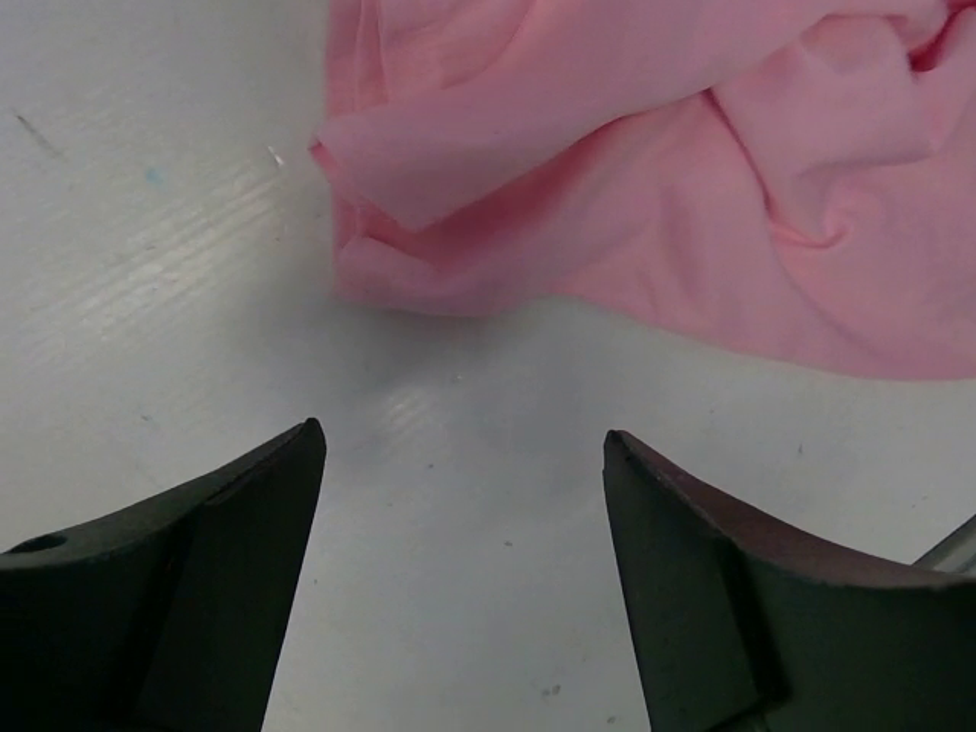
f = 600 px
How far the fingers are from the pink cloth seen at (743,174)? In cm, please. Number only.
=> 16
